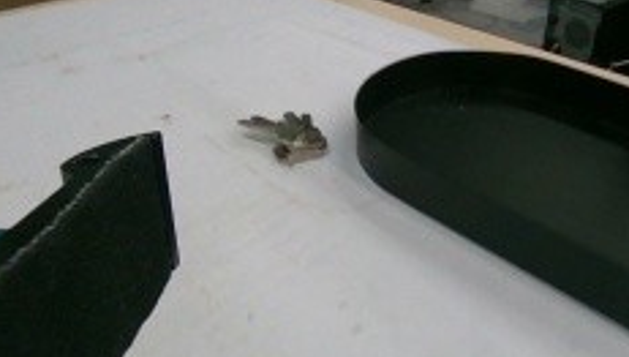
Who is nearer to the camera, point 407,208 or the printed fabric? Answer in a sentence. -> The camera can't see the printed fabric from here.
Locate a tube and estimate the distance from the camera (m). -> There isn't a tube in this view.
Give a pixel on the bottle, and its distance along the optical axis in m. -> I don't see a bottle.
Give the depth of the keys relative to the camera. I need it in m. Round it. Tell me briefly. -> 0.36 meters from the camera.
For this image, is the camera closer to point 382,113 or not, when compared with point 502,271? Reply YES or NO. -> NO
